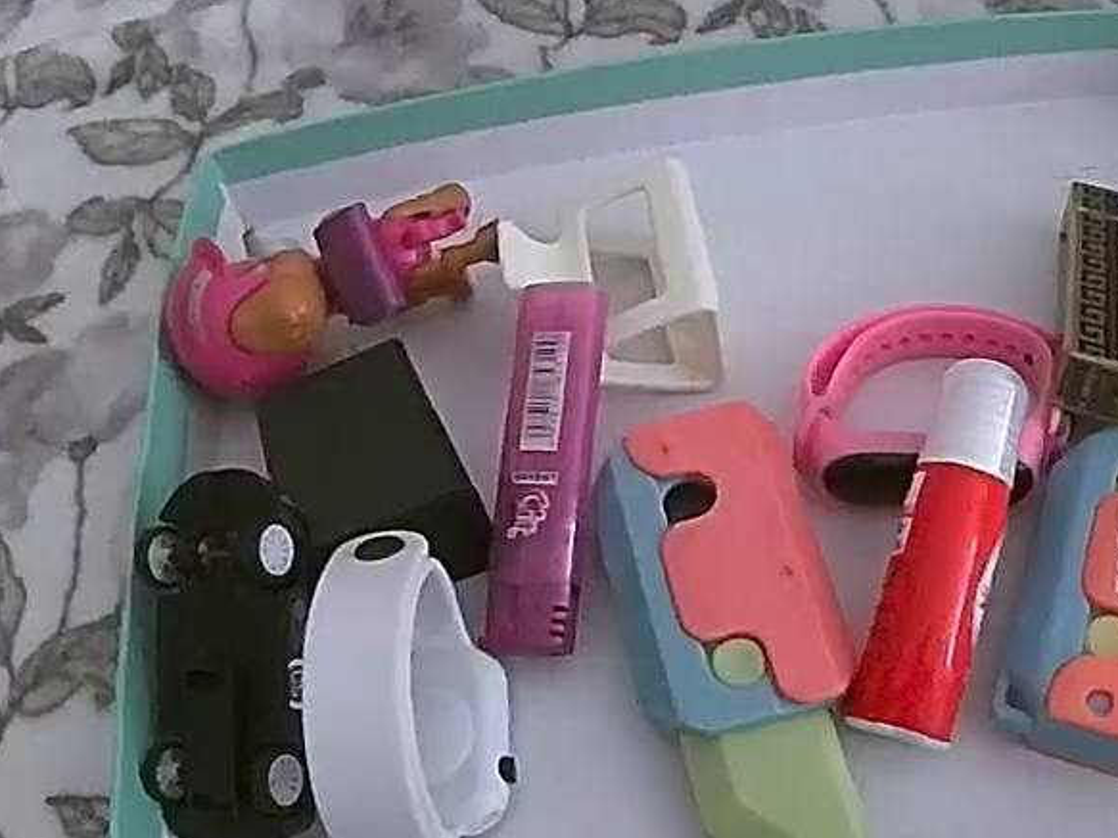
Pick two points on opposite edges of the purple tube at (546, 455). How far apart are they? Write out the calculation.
Actual span ~ 7.8 cm
Edge pixels: (526, 654), (565, 282)
Apparent span = sqrt((565 - 526)**2 + (654 - 282)**2) = 374 px
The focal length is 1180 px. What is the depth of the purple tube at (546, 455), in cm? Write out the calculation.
Distance from the camera = focal length * actual span / apparent span = 1180 * 7.8 / 374 = 24.6 cm
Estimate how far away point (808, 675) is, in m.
0.210
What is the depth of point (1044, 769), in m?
0.214
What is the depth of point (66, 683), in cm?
25.7
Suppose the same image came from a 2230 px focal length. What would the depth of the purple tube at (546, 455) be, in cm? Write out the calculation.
Distance from the camera = focal length * actual span / apparent span = 2230 * 7.8 / 374 = 46.5 cm
